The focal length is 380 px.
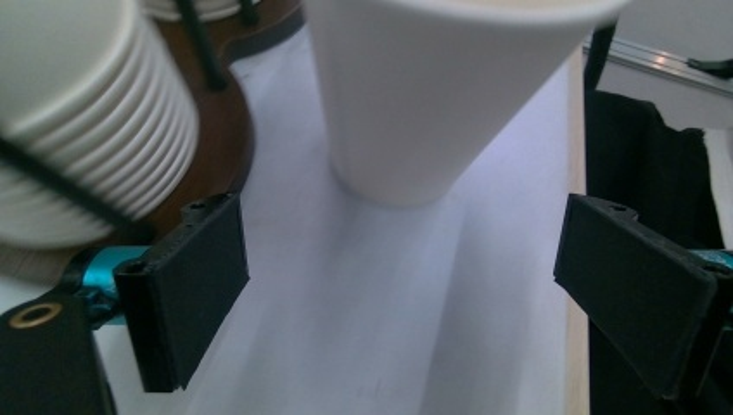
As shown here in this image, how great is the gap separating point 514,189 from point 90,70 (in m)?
0.142

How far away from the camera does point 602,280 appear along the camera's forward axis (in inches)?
3.31

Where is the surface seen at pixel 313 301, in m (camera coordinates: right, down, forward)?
(-0.018, 0.032, 0.127)

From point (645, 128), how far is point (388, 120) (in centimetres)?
31.2

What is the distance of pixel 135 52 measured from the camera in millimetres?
95

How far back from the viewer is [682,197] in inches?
10.67

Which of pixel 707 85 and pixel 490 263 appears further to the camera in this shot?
pixel 707 85

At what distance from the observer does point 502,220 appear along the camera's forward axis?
0.479 ft

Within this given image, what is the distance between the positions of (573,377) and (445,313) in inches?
1.87

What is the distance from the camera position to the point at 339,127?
0.356 feet

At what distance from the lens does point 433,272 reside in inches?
5.30

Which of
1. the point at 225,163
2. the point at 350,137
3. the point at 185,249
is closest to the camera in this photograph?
the point at 185,249

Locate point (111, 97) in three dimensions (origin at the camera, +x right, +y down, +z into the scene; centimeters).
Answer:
(-6.2, -2.7, 9.0)

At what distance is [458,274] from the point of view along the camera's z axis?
0.444ft

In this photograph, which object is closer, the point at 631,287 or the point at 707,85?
the point at 631,287

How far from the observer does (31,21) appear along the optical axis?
0.235 feet

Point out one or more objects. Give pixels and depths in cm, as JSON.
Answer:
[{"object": "cup", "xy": [433, 95], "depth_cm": 7.8}]
